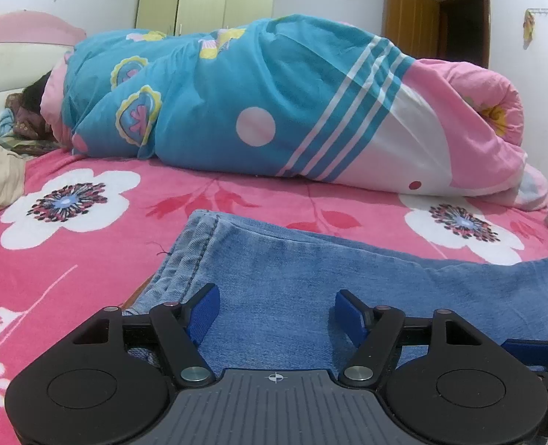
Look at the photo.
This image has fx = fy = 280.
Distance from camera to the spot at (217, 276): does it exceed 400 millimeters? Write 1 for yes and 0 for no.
0
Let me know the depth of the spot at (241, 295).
From the viewpoint of this photo, the spot at (241, 295) is 155 millimeters away.
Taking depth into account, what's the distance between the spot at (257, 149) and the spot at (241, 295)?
A straight line from the spot at (257, 149) to the spot at (241, 295) would be 280 millimeters long.
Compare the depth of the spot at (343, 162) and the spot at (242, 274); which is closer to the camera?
Of the spot at (343, 162) and the spot at (242, 274), the shallower in depth is the spot at (242, 274).
